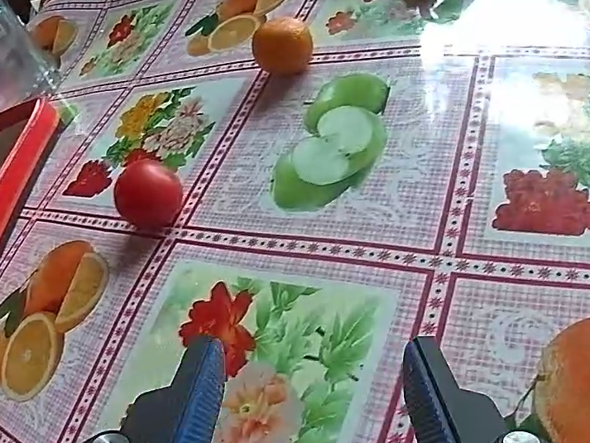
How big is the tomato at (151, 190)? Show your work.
True size ~ 3.2 cm
Opposite edges: (130, 225), (166, 166)
Size in the image = sqrt((166 - 130)**2 + (225 - 166)**2) = 69 px
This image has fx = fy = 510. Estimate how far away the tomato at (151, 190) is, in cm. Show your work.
Distance = focal length * true size / size in the image = 510 * 3.2 / 69 = 23.7 cm
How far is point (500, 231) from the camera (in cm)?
17.1
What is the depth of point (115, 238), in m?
0.24
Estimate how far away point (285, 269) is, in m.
0.19
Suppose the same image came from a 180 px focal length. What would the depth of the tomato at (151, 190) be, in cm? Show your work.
Distance = focal length * true size / size in the image = 180 * 3.2 / 69 = 8.3 cm
